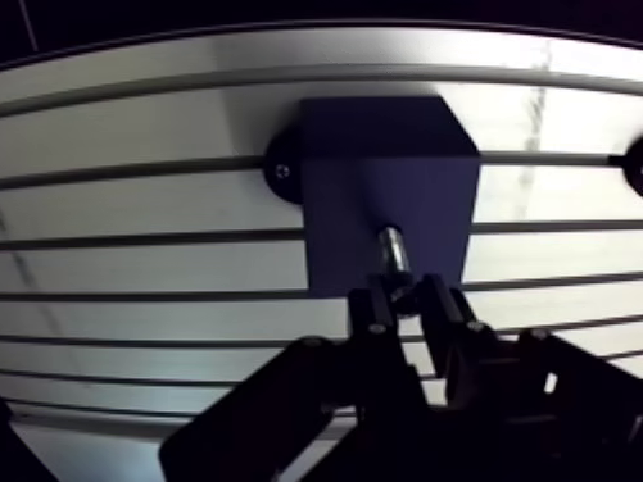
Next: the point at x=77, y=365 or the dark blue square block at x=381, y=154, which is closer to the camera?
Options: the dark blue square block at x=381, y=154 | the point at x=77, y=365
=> the dark blue square block at x=381, y=154
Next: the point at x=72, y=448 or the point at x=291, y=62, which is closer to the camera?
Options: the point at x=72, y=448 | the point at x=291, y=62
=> the point at x=291, y=62
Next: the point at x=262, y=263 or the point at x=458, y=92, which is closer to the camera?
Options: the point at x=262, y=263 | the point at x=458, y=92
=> the point at x=458, y=92
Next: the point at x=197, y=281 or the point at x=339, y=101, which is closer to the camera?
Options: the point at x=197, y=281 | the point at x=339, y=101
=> the point at x=339, y=101
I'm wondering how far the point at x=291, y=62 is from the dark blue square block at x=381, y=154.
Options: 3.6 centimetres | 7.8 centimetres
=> 7.8 centimetres
